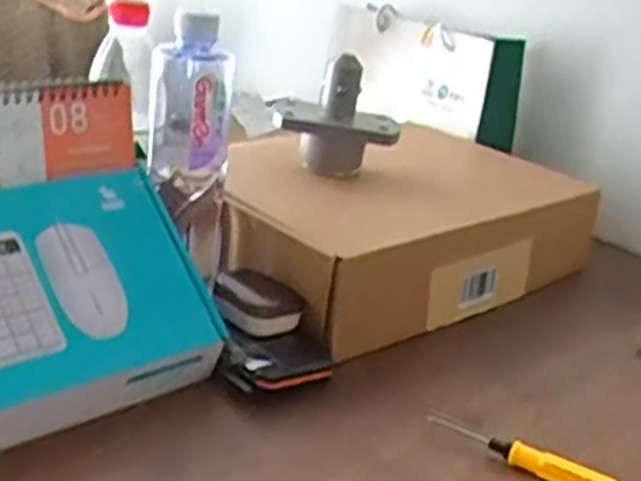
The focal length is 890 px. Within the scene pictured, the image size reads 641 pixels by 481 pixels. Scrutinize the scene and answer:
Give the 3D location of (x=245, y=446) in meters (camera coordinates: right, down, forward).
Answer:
(-0.049, 0.133, 0.573)

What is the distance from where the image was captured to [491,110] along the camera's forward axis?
3.319 feet

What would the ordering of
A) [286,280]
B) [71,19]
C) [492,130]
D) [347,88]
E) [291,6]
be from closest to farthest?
[286,280]
[347,88]
[492,130]
[71,19]
[291,6]

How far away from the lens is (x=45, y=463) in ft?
1.739

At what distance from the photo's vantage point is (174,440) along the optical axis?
57.3cm

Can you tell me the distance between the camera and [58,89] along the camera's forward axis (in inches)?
24.82

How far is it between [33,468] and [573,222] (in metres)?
0.550

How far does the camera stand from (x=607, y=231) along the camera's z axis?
1.288 m

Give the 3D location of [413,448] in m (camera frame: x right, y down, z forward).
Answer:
(0.063, 0.141, 0.601)

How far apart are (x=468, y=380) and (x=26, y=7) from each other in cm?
101.7

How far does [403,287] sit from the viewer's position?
711 millimetres

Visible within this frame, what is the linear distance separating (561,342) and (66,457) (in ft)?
1.410

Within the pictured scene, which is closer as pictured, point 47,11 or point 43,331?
point 43,331

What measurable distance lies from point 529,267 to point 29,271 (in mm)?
467

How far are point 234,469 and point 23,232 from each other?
8.05 inches

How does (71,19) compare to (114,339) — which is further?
(71,19)

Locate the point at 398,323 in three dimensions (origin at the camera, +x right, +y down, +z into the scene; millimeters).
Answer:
(63, 66, 715)

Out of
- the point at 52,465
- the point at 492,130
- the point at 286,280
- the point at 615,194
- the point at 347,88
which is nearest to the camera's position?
the point at 52,465

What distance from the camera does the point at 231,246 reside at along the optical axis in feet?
2.376

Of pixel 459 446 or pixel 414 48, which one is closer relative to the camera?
pixel 459 446

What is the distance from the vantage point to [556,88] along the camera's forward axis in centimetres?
106.5

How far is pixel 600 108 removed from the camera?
3.342ft

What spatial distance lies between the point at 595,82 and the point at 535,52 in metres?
0.097
